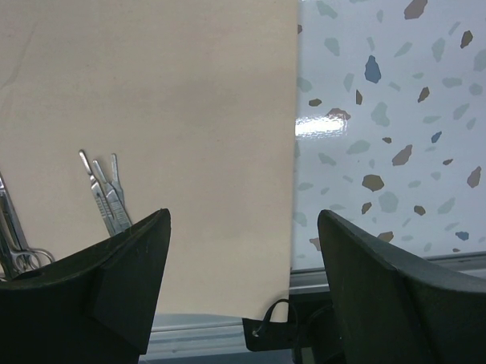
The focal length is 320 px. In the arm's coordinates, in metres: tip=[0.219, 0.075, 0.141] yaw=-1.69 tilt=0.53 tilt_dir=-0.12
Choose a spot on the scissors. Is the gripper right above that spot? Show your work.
Scissors: pixel (10, 247)
Spot straight below the gripper: (245, 149)
Gap right in the image ~ -0.232 m
Gap up in the image ~ -0.097 m
Image right, in the arm's axes = (cos(yaw), sin(yaw)) = (cos(-1.69), sin(-1.69)) = (-0.119, -0.993)
Image up, in the arm's axes = (-sin(yaw), cos(yaw)) = (0.993, -0.119)
Move = gap right * image right + gap up * image up = -0.232 * (-0.119, -0.993) + (-0.097) * (0.993, -0.119) = (-0.069, 0.242) m
Goal = tip + move = (0.219, 0.075) + (-0.069, 0.242) = (0.150, 0.317) m
Length of the move = sqrt((-0.069)**2 + 0.242**2) = 0.252 m
Lined up (within 0.02 m)? 0.252 >= 0.02, so no
